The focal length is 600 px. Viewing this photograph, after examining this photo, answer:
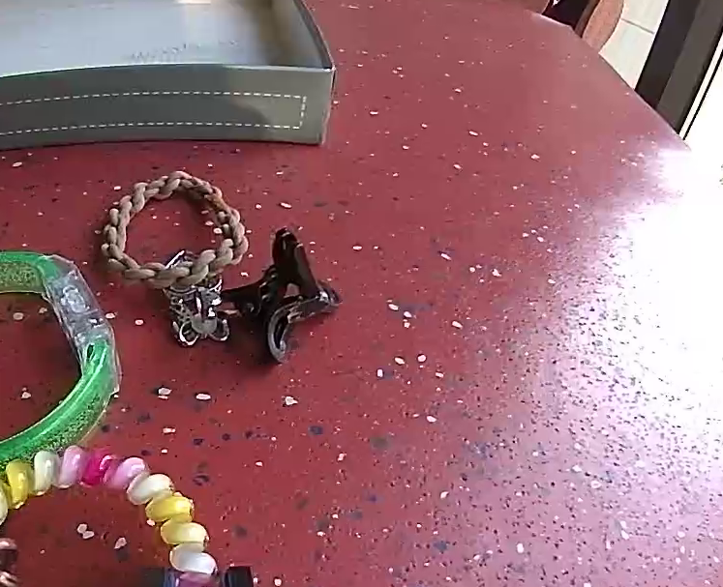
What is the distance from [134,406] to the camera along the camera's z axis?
0.144m

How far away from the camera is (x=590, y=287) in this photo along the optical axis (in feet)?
0.756

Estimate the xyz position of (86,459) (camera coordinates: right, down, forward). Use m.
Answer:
(-0.059, 0.035, 0.115)

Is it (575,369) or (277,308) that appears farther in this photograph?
(575,369)

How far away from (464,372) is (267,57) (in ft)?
0.700

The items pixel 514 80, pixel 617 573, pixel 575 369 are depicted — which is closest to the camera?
pixel 617 573

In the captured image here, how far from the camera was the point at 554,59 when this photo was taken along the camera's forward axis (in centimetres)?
44.8

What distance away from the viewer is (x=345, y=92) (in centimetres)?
30.1

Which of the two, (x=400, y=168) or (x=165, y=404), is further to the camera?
(x=400, y=168)

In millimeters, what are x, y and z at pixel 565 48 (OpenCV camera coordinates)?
(194, -225, 486)

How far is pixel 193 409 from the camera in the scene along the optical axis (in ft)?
0.485

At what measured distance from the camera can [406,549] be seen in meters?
0.135

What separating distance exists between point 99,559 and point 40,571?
0.047 ft

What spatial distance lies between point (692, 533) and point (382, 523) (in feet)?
0.359

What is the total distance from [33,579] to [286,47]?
295mm

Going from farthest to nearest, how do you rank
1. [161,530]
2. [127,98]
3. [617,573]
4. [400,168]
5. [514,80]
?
[514,80] > [400,168] > [127,98] > [617,573] > [161,530]

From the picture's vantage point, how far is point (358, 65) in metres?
0.335

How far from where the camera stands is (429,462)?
0.154m

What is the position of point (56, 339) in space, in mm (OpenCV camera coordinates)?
(-86, 11, 153)

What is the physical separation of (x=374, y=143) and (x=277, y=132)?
4.6 cm

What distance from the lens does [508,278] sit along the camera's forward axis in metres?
0.218

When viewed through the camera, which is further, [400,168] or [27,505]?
[400,168]

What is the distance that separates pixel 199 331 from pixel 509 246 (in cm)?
13.2
